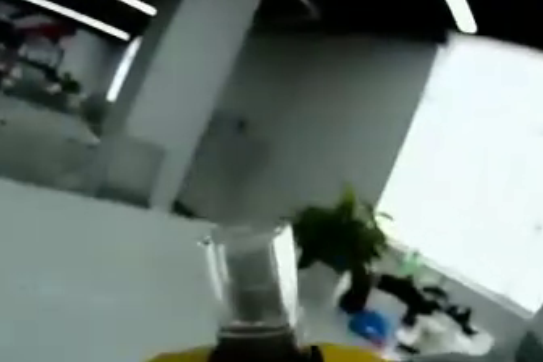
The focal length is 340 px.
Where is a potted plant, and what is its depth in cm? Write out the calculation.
Position in the image: (340, 238)
Edge pixels: (313, 280), (371, 205)
Size in the image = √((371 − 313)² + (280 − 205)²) = 95 px
Actual size ≈ 30.8 cm
Distance = focal length × actual size / size in the image = 340 × 30.8 / 95 = 110.2 cm
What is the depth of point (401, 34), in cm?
246.6
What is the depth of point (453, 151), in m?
2.106
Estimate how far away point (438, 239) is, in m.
2.094
